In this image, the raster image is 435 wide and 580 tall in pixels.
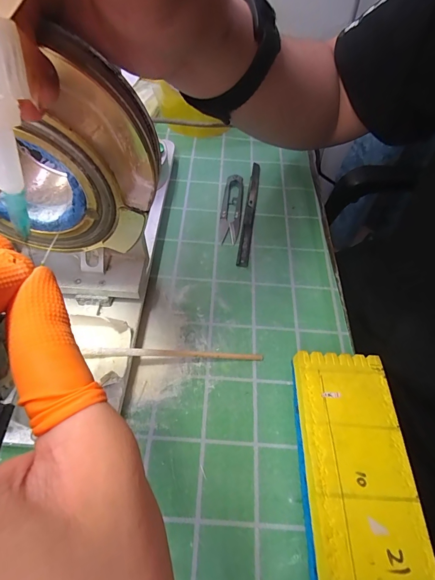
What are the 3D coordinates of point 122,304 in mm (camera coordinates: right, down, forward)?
(-80, 12, 274)

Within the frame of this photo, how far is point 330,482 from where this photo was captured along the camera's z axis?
20.3 cm

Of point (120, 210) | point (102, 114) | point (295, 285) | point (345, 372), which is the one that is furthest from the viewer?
point (295, 285)

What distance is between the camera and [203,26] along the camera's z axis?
13.3 centimetres

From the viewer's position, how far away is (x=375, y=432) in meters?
0.22

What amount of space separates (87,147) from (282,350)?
21.3 centimetres

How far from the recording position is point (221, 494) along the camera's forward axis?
220mm

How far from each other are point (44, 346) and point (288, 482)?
201 millimetres

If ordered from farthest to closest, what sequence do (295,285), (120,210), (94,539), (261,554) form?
(295,285) > (261,554) > (120,210) > (94,539)

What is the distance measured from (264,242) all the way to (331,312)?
101mm

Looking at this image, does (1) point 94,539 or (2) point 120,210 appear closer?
(1) point 94,539

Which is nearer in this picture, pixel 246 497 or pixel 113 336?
pixel 246 497

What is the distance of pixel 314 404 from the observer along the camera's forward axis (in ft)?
0.75

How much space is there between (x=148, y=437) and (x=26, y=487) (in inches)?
6.66

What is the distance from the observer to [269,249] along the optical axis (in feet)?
1.13

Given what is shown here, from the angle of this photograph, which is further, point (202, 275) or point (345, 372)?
point (202, 275)

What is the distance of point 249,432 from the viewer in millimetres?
244

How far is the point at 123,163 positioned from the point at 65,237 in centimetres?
5.8

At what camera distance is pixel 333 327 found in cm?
29.5

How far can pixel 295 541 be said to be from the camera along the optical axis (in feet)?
0.68

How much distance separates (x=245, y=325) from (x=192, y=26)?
21.6 centimetres

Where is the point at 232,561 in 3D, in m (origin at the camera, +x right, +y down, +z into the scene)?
(0.009, 0.168, 0.202)

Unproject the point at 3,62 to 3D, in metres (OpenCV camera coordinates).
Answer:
(-0.056, -0.059, 0.085)
